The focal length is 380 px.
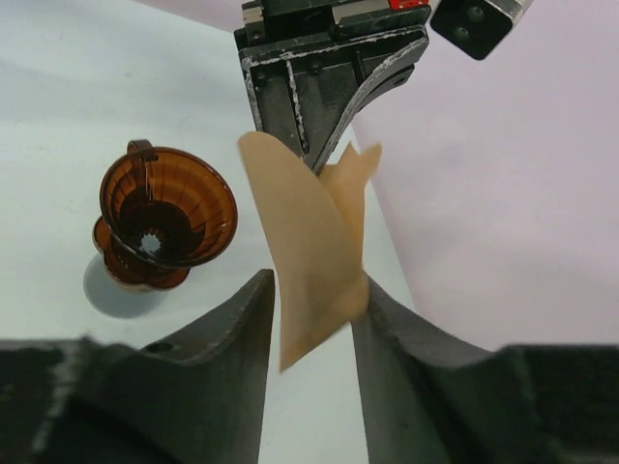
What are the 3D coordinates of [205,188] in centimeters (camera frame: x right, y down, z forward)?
(-9.5, -4.0, 33.3)

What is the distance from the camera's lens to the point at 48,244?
41.8cm

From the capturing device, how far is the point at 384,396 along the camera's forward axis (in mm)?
80

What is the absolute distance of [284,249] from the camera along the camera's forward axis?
0.15m

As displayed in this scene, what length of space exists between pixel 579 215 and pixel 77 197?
652mm

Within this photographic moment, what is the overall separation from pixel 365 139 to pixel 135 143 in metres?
0.59

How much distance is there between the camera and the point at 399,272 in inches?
28.66

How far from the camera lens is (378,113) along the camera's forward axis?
79.0cm

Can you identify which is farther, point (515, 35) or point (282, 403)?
point (515, 35)

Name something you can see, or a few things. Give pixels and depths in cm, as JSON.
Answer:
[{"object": "dripper", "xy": [172, 207], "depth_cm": 34.7}]

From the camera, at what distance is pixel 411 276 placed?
727 millimetres

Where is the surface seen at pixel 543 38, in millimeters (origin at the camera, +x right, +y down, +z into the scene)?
(335, -286, 546)

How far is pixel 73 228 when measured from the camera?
1.437ft

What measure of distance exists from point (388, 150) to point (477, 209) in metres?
0.23

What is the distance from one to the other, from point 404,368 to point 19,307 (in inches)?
17.78

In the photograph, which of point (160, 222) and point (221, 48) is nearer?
point (160, 222)

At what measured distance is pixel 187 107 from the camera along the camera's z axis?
0.60 metres

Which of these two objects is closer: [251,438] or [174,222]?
[251,438]
